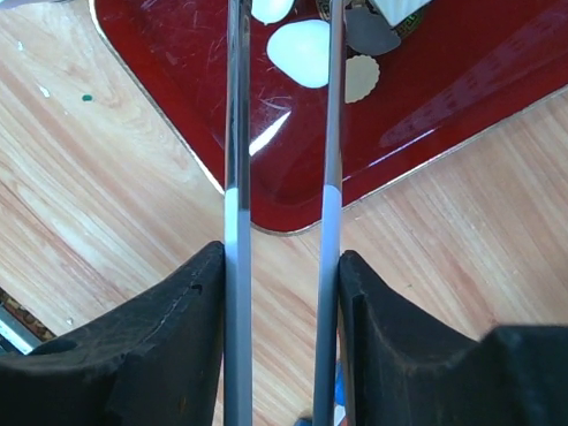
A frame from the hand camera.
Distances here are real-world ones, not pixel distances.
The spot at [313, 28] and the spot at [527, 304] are 0.209 meters apart.
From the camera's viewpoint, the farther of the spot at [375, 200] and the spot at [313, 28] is the spot at [375, 200].
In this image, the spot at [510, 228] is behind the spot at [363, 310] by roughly 0.183 meters.
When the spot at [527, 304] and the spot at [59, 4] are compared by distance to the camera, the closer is the spot at [59, 4].
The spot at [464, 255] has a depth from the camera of 0.289 meters.
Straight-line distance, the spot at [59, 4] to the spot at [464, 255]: 0.263 meters.
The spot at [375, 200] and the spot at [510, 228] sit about 0.079 meters from each other.
